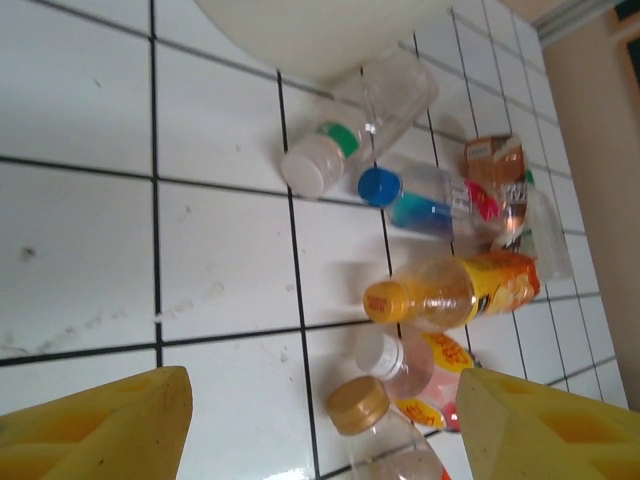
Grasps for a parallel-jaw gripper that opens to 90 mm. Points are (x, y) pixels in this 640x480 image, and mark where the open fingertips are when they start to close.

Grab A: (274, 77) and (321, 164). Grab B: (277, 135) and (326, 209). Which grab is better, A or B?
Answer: B

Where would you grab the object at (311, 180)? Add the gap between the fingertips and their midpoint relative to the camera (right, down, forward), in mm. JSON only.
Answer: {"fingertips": [[289, 129], [338, 193]], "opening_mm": 61, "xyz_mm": [-3, -61, 302]}

